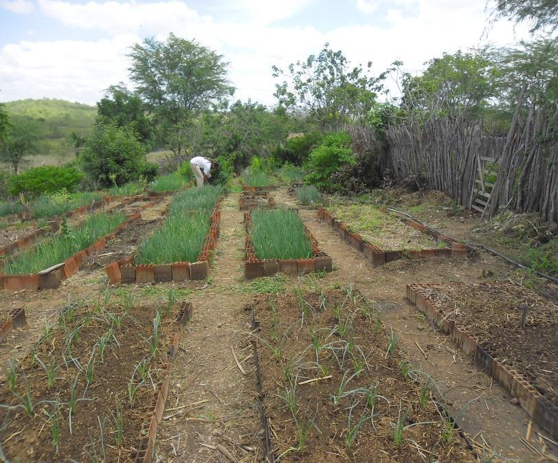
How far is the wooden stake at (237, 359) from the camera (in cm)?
292.4
